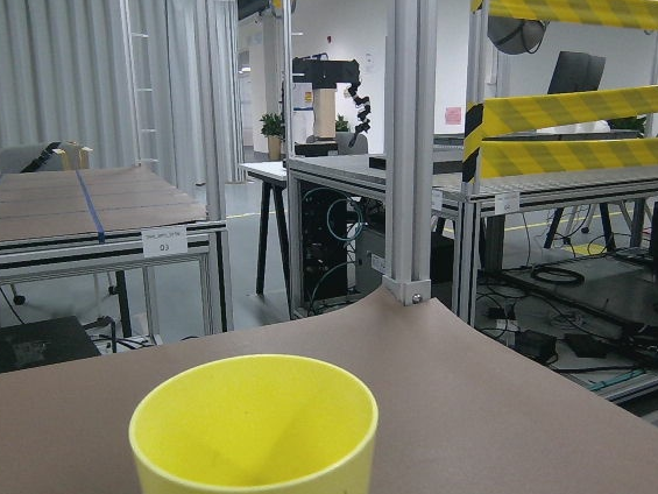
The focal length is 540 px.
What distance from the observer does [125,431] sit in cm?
31.7

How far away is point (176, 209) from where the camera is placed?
116.9cm

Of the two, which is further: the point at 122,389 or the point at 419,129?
the point at 419,129

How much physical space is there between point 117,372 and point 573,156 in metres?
1.422

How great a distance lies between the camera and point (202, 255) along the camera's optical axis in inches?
41.02

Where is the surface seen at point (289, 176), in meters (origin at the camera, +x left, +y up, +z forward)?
(0.173, 0.307, 2.349)

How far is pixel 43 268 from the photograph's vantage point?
91.7 cm

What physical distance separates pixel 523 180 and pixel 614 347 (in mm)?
1017

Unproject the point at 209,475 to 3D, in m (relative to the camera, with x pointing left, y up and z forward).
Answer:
(0.045, -0.086, 0.203)

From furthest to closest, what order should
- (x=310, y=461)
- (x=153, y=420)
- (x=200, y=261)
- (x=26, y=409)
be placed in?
(x=200, y=261)
(x=26, y=409)
(x=310, y=461)
(x=153, y=420)

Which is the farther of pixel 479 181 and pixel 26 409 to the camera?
pixel 479 181

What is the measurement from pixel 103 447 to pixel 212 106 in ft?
2.587

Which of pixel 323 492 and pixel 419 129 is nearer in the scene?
pixel 323 492

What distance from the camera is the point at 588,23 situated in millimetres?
1421

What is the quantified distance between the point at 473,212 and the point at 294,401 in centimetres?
119.5

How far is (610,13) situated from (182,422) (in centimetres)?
163.7

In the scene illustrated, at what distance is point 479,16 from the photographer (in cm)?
123.8

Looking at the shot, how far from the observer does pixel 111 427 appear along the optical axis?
32.2 cm

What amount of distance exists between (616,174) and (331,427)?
1666mm

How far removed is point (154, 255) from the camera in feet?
3.268

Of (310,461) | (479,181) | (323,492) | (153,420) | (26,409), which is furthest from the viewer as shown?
(479,181)

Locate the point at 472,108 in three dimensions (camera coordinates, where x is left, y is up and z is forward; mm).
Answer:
(-339, 327, 1287)

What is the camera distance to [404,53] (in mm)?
436
